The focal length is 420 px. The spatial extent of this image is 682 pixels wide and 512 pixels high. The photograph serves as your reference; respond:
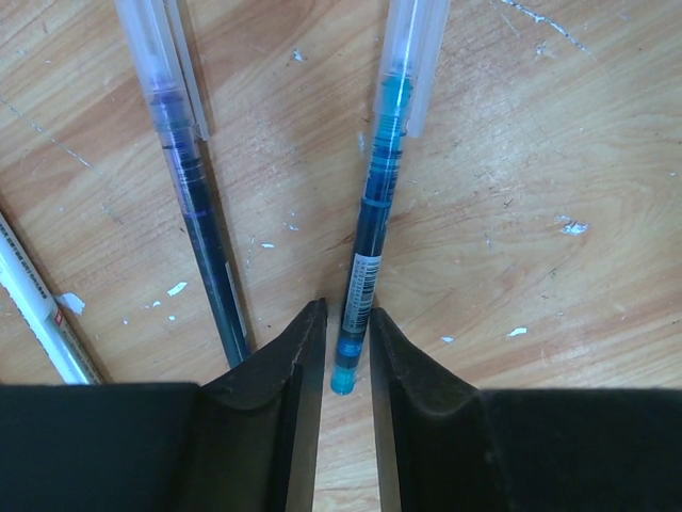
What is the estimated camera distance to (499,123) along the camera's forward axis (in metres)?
0.121

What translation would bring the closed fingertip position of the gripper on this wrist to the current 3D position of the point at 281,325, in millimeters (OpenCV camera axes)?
(-24, 6, 5)

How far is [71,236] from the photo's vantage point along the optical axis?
140 mm

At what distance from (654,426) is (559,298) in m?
0.126

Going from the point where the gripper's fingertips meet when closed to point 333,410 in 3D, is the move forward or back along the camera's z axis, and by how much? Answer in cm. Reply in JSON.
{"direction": "forward", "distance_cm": 2.4}

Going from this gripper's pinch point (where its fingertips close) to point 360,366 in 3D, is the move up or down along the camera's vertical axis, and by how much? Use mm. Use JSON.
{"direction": "down", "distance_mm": 23}

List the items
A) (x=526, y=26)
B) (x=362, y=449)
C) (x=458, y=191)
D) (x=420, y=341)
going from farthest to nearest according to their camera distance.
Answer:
1. (x=362, y=449)
2. (x=420, y=341)
3. (x=458, y=191)
4. (x=526, y=26)

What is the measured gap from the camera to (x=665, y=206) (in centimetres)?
13.1

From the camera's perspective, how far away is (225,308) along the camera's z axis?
0.142 meters

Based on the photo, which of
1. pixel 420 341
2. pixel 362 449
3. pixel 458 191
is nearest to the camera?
pixel 458 191

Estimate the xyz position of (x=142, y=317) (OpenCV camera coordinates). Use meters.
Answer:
(-0.076, 0.021, 0.154)

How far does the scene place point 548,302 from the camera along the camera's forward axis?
14.8 centimetres

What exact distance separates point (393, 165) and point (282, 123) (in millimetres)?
35

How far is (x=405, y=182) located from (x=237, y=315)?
7.3cm

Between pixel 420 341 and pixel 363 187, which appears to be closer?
pixel 363 187

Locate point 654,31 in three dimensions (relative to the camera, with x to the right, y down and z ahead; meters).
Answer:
(0.082, -0.061, 0.110)

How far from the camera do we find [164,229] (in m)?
0.138

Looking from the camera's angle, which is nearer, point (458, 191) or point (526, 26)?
point (526, 26)

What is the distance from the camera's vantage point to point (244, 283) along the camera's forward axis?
147 millimetres

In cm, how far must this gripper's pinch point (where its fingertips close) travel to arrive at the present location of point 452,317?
3.9

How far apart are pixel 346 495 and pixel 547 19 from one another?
205 millimetres

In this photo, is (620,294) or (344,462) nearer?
(620,294)

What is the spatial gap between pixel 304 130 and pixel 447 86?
43mm

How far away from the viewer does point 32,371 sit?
0.549ft

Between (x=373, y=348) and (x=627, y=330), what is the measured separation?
0.111 meters

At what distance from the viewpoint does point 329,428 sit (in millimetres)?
178

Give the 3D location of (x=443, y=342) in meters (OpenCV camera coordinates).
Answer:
(0.036, 0.031, 0.157)
